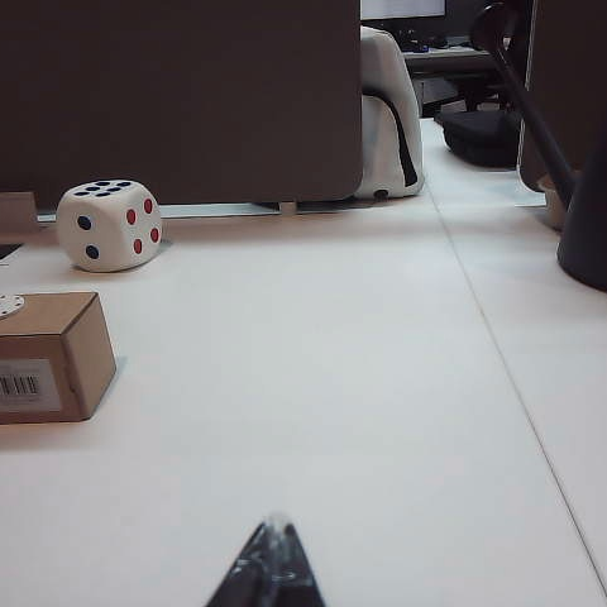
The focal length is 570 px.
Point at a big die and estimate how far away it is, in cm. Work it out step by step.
Pixel: (108, 220)
Edge pixels: (109, 180), (109, 271)
Size in the image = 271 - 180 = 91 px
True size ≈ 10.3 cm
Depth = focal length * true size / size in the image = 570 * 10.3 / 91 = 64.5 cm
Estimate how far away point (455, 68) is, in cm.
353.4
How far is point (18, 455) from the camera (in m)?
0.360
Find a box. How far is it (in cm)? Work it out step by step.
Pixel: (34, 366)
Edge pixels: (13, 313), (17, 421)
Size in the image = sqrt((17 - 13)^2 + (421 - 313)^2) = 108 px
True size ≈ 7.2 cm
Depth = focal length * true size / size in the image = 570 * 7.2 / 108 = 38.0 cm
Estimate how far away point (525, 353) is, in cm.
44.2
